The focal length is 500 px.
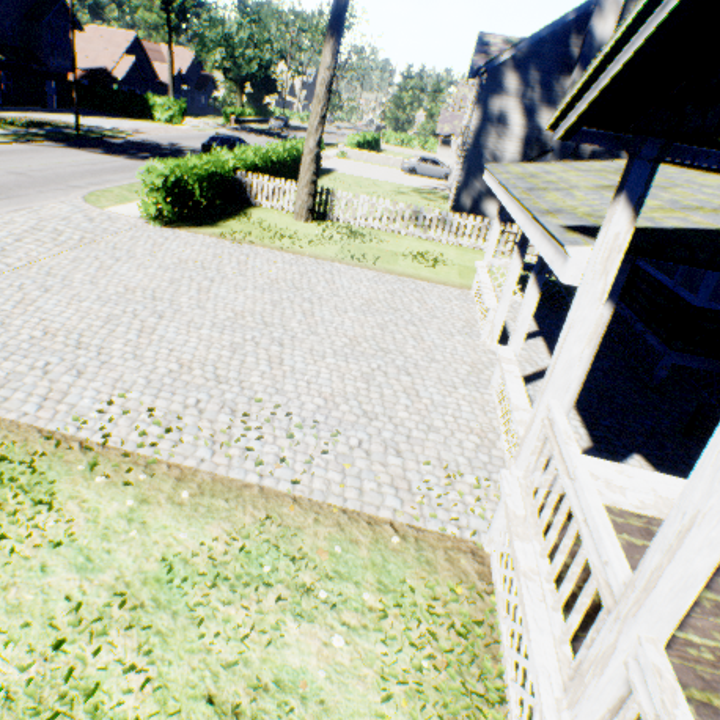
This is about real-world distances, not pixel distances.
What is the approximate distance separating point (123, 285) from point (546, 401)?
9.38 m

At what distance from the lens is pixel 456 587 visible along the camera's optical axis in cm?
544

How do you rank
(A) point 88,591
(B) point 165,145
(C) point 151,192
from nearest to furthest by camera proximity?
(A) point 88,591
(C) point 151,192
(B) point 165,145

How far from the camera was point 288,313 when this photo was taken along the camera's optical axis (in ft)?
36.4

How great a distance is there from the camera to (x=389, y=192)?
3028 cm

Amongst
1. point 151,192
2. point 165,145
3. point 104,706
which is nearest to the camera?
point 104,706

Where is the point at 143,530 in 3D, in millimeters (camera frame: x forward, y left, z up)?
(5290, 2292, -1791)

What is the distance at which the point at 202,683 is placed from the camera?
13.5 feet

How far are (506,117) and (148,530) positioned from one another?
24054 millimetres

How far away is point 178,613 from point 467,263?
50.9 feet

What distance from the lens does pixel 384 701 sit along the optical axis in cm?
430

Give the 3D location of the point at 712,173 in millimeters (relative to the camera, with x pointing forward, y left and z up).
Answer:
(10082, -6901, 3680)

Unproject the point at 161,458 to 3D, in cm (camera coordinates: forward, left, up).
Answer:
(629, 252, -123)

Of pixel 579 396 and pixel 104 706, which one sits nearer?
pixel 104 706

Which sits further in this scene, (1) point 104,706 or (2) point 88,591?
(2) point 88,591

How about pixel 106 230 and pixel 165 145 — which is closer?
pixel 106 230

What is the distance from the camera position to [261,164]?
22491 millimetres

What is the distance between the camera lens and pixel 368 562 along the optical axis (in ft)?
18.1

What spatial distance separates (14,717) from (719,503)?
4.74 m

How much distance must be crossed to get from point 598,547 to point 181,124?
53.9 meters

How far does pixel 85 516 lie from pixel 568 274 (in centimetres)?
557

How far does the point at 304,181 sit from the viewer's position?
18.7m

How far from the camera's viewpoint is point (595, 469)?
591 cm
